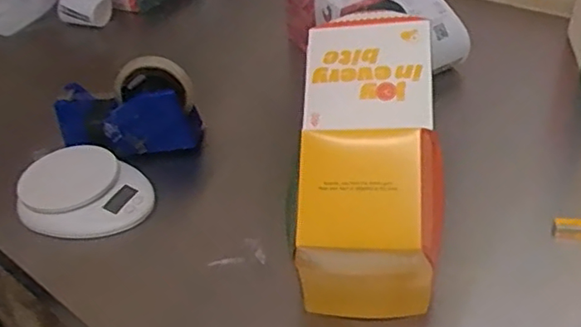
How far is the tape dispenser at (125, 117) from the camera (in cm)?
69.9
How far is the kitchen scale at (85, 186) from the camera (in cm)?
64.4
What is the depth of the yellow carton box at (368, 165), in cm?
51.8
